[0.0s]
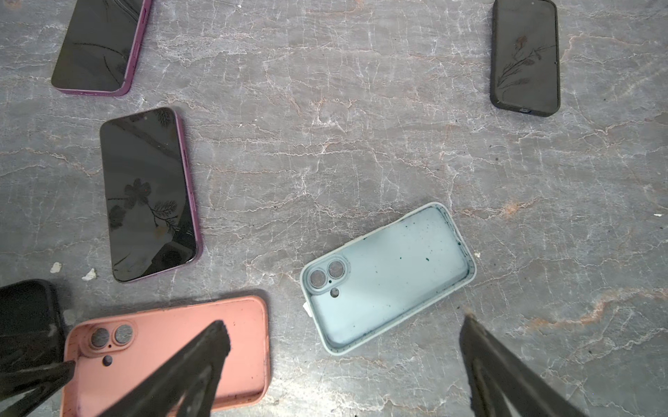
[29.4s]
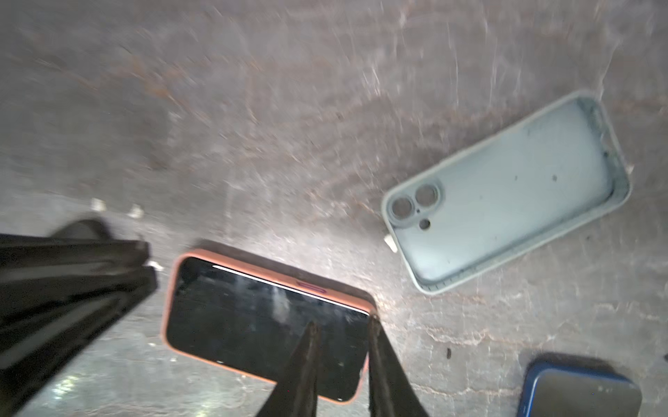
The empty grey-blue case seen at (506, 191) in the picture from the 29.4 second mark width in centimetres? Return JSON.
{"result_cm": 8.0}
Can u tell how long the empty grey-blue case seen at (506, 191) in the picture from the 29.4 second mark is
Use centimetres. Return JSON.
{"result_cm": 16.1}
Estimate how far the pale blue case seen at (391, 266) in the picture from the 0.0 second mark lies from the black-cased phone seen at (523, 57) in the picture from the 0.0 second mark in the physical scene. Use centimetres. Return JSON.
{"result_cm": 27.5}
